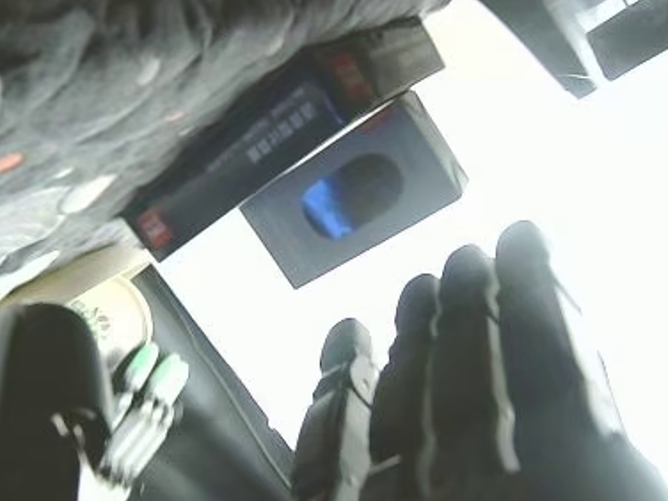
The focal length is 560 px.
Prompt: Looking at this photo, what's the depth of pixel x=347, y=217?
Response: The distance from the camera to pixel x=347, y=217 is 26.8 centimeters.

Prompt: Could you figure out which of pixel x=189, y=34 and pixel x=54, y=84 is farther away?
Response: Of pixel x=189, y=34 and pixel x=54, y=84, the more remote from the camera is pixel x=189, y=34.

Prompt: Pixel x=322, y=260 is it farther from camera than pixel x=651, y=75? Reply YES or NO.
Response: NO.

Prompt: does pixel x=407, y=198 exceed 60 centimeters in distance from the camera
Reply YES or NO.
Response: NO.

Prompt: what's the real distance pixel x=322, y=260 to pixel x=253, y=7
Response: From pixel x=322, y=260 to pixel x=253, y=7 it is 14.1 centimeters.

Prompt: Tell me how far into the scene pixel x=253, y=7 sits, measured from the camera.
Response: In this image, the depth of pixel x=253, y=7 is roughly 16.7 centimeters.

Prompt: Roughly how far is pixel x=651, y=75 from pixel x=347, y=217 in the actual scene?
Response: As the crow flies, pixel x=651, y=75 to pixel x=347, y=217 is 24.3 centimeters.

